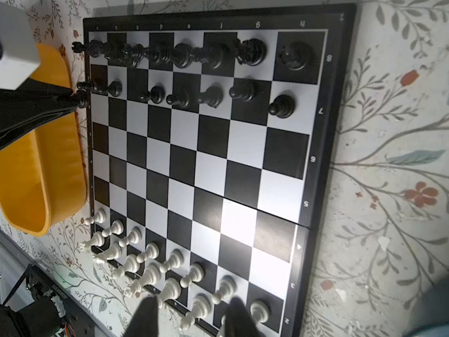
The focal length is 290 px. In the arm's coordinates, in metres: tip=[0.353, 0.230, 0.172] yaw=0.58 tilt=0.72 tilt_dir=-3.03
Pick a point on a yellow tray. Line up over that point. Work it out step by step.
Yellow tray: at (39, 169)
Spot straight below the gripper: (316, 193)
Offset right in the picture: about -0.304 m
Offset up in the picture: about -0.020 m (as if seen from straight overhead; perspective puts the point's pixel above the landing spot)
Picture right, in the arm's axes = (cos(yaw), sin(yaw)) = (cos(0.58), sin(0.58)) = (0.836, 0.548)
Picture up, in the arm's axes = (-sin(yaw), cos(yaw)) = (-0.548, 0.836)
Move = offset right * picture right + offset up * picture up = -0.304 * (0.836, 0.548) + (-0.020) * (-0.548, 0.836) = (-0.243, -0.183) m
Target = tip + move = (0.353, 0.230) + (-0.243, -0.183) = (0.110, 0.047) m
Distance to move = sqrt((-0.243)^2 + (-0.183)^2) = 0.304 m
Already lined up (within 0.02 m)? 0.304 >= 0.02, so no
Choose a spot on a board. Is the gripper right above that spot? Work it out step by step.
Board: at (205, 175)
Spot straight below the gripper: (316, 193)
Offset right in the picture: about -0.095 m
Offset up in the picture: about -0.002 m
Picture right, in the arm's axes = (cos(yaw), sin(yaw)) = (cos(0.58), sin(0.58)) = (0.836, 0.548)
Picture up, in the arm's axes = (-sin(yaw), cos(yaw)) = (-0.548, 0.836)
Move = offset right * picture right + offset up * picture up = -0.095 * (0.836, 0.548) + (-0.002) * (-0.548, 0.836) = (-0.078, -0.054) m
Target = tip + move = (0.353, 0.230) + (-0.078, -0.054) = (0.275, 0.176) m
Distance to move = sqrt((-0.078)^2 + (-0.054)^2) = 0.095 m
Lined up (within 0.02 m)? 0.095 >= 0.02, so no
